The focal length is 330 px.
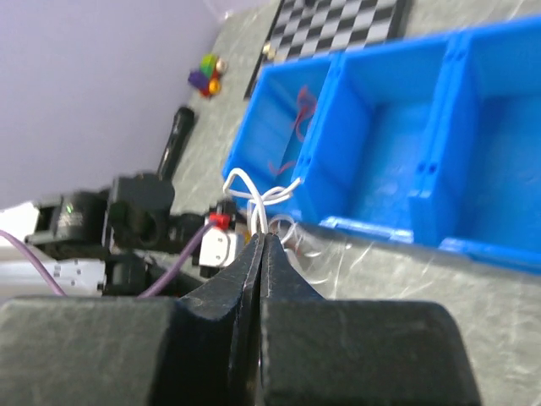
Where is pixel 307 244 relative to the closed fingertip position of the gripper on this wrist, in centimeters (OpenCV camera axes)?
(5.1, 4.9, 36.7)

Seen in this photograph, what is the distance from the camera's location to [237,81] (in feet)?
2.617

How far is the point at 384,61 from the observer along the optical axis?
446 mm

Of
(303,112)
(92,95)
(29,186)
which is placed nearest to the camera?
(303,112)

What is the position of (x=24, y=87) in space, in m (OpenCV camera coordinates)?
(-0.517, -0.233, 0.672)

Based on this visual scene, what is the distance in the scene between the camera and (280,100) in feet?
1.915

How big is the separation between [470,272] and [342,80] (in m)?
0.290

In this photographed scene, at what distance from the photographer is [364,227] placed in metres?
0.411

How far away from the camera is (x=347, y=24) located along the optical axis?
24.13 inches

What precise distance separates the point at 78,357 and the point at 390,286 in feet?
1.420

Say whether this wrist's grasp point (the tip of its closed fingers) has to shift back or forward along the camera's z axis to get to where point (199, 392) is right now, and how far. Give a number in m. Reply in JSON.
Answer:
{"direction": "back", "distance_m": 0.103}

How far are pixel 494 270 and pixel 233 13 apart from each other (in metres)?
0.922

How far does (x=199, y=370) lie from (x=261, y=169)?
535 mm

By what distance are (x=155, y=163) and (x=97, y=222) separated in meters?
0.559

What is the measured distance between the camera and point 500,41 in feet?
1.156

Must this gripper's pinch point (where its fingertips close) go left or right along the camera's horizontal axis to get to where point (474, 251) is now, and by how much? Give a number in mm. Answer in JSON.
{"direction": "right", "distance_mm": 203}

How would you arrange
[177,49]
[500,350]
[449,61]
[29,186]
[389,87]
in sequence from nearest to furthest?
[500,350], [449,61], [389,87], [29,186], [177,49]

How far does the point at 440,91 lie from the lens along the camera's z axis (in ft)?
1.160

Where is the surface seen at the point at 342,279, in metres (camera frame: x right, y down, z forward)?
(0.091, 0.108, 0.461)

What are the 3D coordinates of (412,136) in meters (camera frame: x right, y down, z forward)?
(0.193, -0.093, 0.475)

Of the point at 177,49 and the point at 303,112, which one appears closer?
the point at 303,112

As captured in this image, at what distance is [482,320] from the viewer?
35.3 centimetres

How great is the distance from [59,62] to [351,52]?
0.634 meters

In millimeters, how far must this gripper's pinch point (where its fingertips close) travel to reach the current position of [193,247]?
289

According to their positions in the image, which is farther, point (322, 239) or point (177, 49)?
point (177, 49)

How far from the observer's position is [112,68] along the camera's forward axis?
791 millimetres

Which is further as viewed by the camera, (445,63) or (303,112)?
(303,112)
